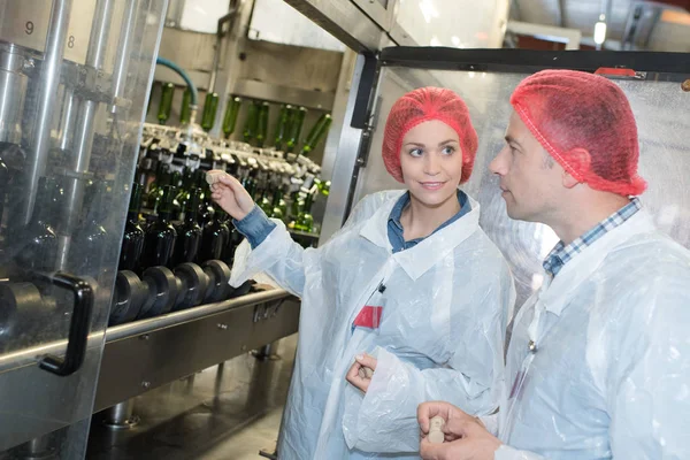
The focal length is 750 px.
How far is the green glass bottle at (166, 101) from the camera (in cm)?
519.5
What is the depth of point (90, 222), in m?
1.37
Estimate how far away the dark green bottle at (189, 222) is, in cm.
290.4
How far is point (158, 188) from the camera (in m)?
3.55
